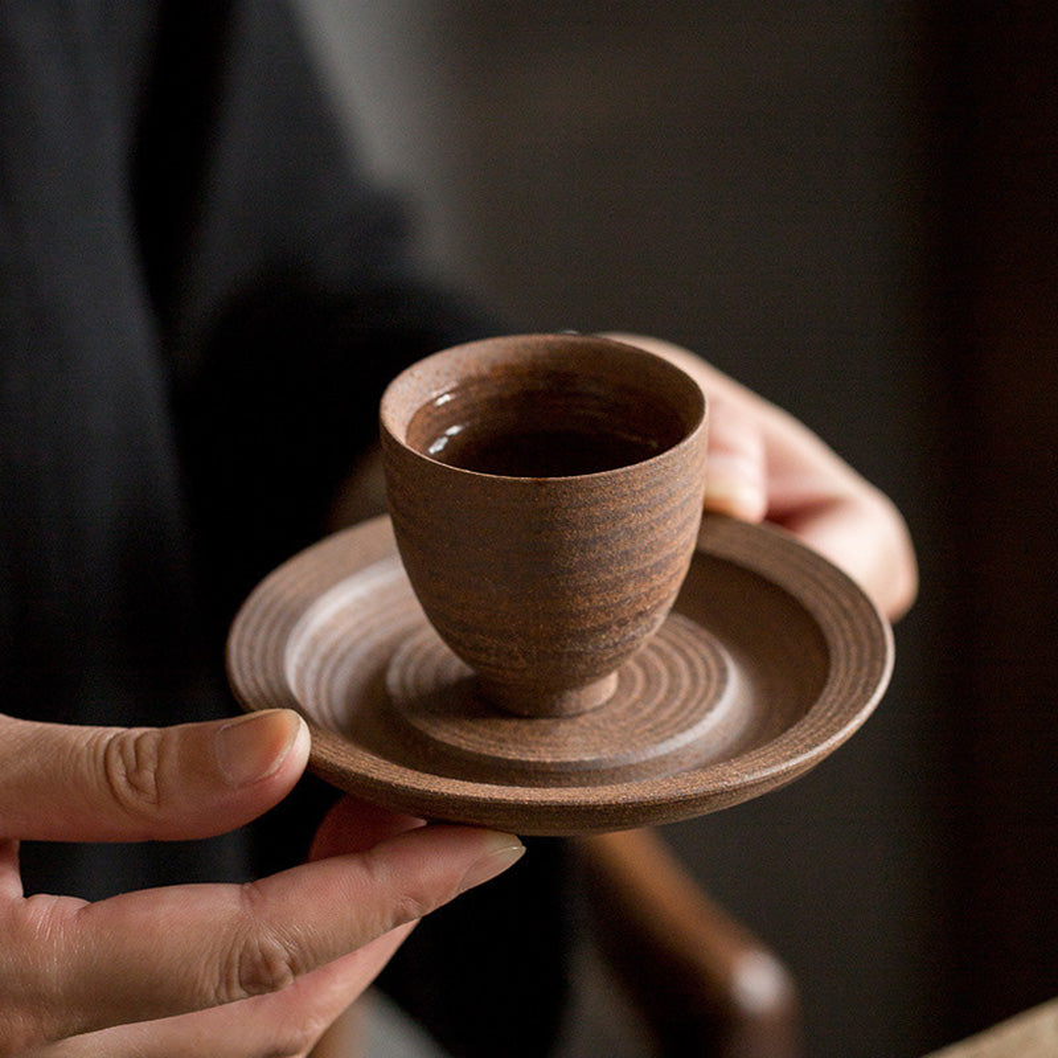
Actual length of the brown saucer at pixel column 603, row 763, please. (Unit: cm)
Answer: 11.7
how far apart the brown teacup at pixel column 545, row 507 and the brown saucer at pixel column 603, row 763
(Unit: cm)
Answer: 5.1
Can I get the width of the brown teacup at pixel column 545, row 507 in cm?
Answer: 5.3
